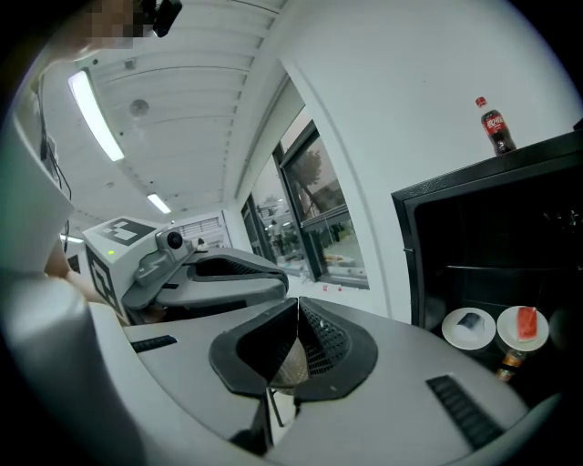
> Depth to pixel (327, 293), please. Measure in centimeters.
about 122.6 cm
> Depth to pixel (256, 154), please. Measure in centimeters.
about 194.6 cm
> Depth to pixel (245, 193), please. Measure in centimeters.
about 281.2 cm
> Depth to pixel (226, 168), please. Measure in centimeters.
about 264.1 cm
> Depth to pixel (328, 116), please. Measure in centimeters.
about 63.2 cm
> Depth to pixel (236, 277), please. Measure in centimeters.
about 10.8 cm
